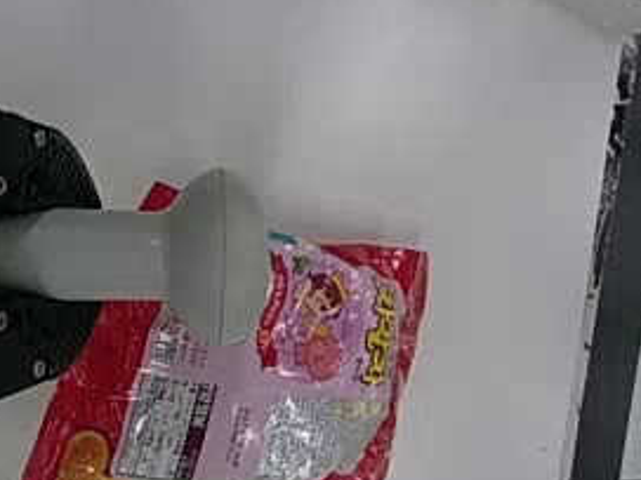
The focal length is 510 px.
Input: Depth of the red-and-pink bag seen at <321, 332> from the viewer (centimetres)? Round it. Use a full sentence.
Output: From the lens, the red-and-pink bag seen at <321, 332> is about 30 cm away.
Input: Is the surface at <397, 57> more than 19 cm from where the picture was taken?
Output: Yes
Input: camera to the surface at <302, 222> distance pls
In centimetres, please. Round it. Use a full sentence.
Output: As far as I can tell, the surface at <302, 222> is 37 cm from the camera.
Input: Which would the camera see as farther away: the surface at <578, 415> or the surface at <45, 41>? Use a full sentence.
Output: Between the surface at <45, 41> and the surface at <578, 415>, the one that lies farther from the camera is the surface at <578, 415>.
Input: Given 30 cm, is the surface at <571, 351> nearer the camera than that?
Output: No
Input: Is the surface at <326, 260> more remote from the camera than the surface at <123, 467>?
Output: Yes
Input: Compute the norm of the vector from the surface at <571, 351> to the surface at <578, 415>. In centimetres, please. Round it. Use a full sentence.
Output: The surface at <578, 415> lies at a distance from the surface at <571, 351> of about 161 cm.
